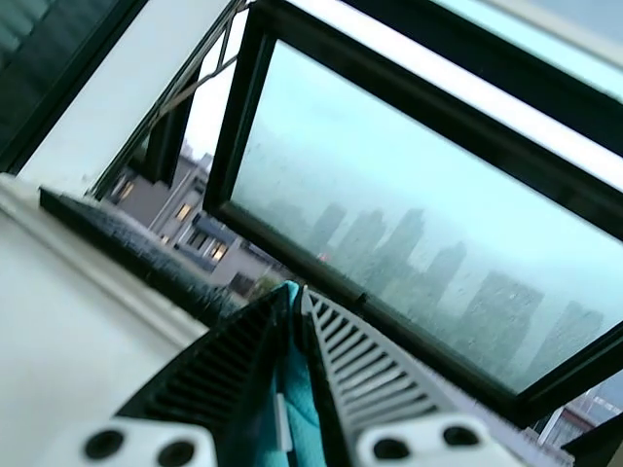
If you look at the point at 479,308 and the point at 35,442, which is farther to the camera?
the point at 479,308

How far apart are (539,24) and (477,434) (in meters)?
0.690

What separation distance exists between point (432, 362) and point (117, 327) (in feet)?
2.238

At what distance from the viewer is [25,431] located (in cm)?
51.2

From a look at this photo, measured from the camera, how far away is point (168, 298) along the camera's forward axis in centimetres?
50.9

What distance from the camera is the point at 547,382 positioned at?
841 millimetres

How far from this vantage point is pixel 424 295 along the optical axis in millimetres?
929

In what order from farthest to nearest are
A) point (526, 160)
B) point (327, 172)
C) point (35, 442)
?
point (327, 172), point (526, 160), point (35, 442)

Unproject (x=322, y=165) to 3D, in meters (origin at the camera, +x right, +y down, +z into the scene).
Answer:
(0.038, -0.130, 0.901)

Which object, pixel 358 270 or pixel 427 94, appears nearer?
pixel 427 94

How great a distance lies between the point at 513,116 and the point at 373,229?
34.3cm

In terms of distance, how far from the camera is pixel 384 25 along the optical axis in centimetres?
70.7

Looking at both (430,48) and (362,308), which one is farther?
(362,308)

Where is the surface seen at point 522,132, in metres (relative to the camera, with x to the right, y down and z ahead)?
(0.334, -0.148, 0.679)

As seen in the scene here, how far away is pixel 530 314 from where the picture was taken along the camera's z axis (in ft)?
2.701

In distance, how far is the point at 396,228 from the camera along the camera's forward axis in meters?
0.887

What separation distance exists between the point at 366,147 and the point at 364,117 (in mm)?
58

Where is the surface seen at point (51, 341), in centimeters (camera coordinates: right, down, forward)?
(-30.2, 13.4, 52.9)

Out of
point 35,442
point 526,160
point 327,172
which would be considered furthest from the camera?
point 327,172

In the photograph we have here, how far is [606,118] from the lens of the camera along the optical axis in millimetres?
613

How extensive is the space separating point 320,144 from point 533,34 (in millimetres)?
400

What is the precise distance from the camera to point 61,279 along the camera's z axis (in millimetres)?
542

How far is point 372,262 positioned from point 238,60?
490 mm
